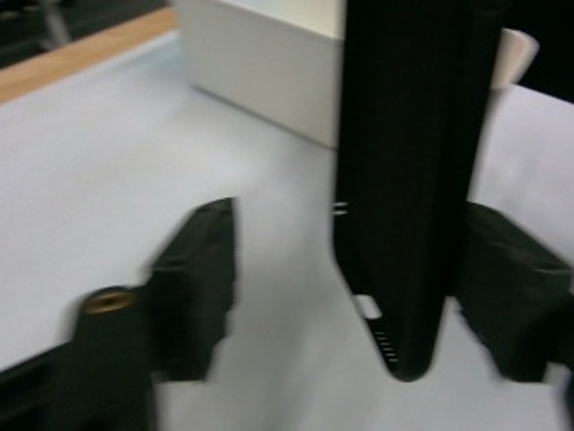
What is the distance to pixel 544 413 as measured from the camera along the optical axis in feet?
0.625

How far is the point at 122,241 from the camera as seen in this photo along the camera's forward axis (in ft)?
0.843

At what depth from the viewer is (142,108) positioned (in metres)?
0.355

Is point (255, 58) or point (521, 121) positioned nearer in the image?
point (255, 58)

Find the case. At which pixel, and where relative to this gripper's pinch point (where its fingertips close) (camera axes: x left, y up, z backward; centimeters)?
[402,180], offset (-1.4, 1.6, 1.6)

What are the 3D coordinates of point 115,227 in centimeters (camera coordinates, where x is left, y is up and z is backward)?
(11.3, -0.8, -26.4)

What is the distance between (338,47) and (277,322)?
17.8 cm

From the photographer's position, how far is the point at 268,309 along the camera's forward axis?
0.744 feet

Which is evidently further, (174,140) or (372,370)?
(174,140)

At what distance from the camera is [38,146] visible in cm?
31.8

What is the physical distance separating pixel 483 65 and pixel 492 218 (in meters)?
0.035

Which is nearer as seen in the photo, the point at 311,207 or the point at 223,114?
the point at 311,207

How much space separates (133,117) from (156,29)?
8.30 inches

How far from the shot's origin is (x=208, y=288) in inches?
3.09

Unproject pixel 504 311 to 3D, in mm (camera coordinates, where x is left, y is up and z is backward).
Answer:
(-43, -19, -75)

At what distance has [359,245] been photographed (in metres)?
0.159

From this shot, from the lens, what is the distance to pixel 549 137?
13.68 inches

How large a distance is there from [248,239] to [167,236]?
5.3 cm
